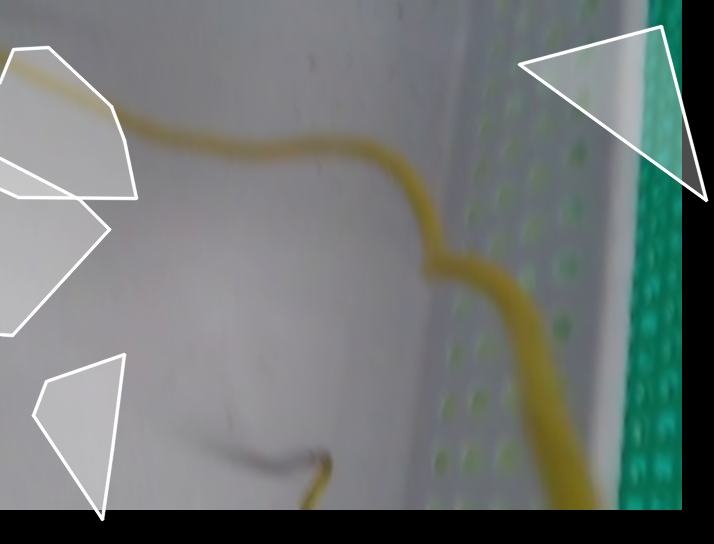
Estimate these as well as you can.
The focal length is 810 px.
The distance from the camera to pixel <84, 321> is 21.8 centimetres.
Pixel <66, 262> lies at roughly 22.0 centimetres from the camera.
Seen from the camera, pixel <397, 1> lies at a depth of 28.1 centimetres.
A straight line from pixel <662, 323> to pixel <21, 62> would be 19.7 centimetres long.
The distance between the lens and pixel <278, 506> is 22.2 centimetres.
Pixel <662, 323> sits 23.1 centimetres from the camera.
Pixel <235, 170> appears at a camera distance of 24.5 centimetres.
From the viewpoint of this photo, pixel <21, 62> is 23.1 centimetres away.
